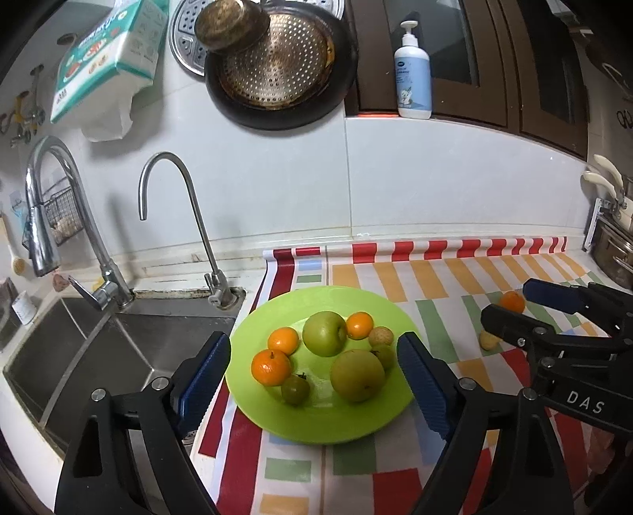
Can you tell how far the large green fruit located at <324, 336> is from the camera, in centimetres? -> 23.8 centimetres
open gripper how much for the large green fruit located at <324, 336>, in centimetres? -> 4.7 centimetres
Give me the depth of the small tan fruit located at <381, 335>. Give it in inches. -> 9.8 inches
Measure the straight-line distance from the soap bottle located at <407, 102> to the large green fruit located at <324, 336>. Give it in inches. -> 14.6 inches
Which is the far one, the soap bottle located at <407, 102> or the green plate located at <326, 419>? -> The soap bottle
